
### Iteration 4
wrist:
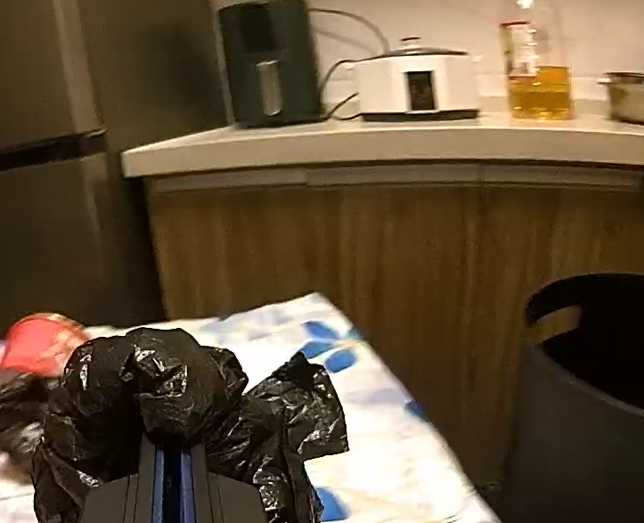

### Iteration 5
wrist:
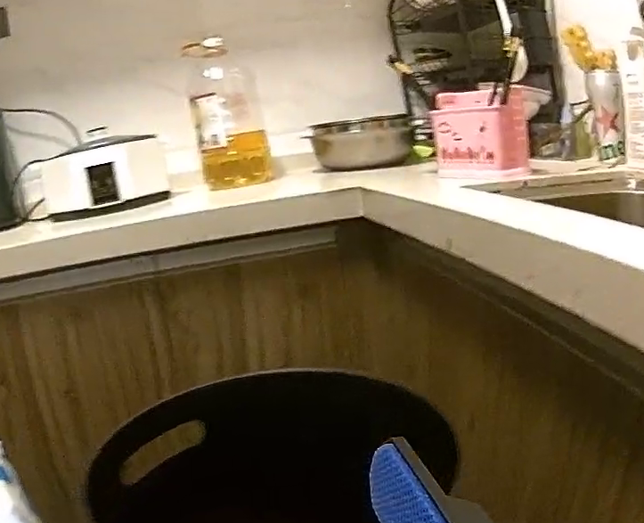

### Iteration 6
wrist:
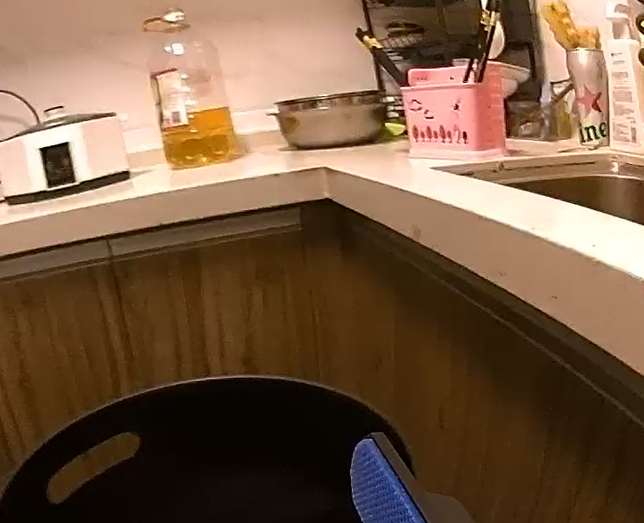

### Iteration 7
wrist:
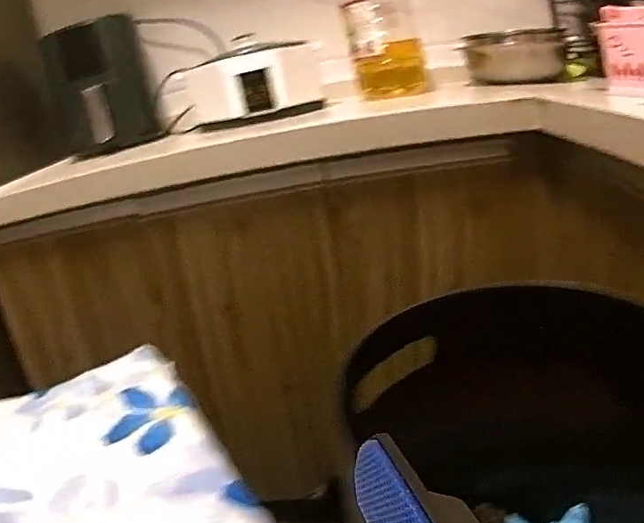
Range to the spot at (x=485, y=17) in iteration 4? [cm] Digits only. 126.6
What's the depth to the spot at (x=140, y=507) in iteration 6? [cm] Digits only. 34.6
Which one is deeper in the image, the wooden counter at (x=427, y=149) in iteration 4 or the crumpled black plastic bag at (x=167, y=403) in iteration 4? wooden counter
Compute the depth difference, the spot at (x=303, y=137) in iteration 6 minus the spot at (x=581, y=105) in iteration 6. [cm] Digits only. 28.1
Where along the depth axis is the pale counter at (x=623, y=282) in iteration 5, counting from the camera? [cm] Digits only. 30.1
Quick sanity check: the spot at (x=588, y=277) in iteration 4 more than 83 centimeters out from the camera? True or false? false
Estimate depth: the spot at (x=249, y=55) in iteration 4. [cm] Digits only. 117.0
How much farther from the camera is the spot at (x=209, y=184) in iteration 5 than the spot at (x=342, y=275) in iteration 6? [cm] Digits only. 31.7
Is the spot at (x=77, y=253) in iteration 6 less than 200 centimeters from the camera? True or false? true
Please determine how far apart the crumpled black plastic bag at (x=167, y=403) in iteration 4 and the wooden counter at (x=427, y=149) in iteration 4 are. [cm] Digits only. 80.2
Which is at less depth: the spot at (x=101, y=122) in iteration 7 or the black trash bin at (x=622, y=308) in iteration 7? black trash bin at (x=622, y=308) in iteration 7
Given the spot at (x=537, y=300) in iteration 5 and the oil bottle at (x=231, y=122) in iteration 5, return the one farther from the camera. oil bottle at (x=231, y=122) in iteration 5
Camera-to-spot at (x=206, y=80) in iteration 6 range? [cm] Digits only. 107.0
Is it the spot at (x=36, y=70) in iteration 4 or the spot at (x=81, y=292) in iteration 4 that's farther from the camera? spot at (x=81, y=292) in iteration 4
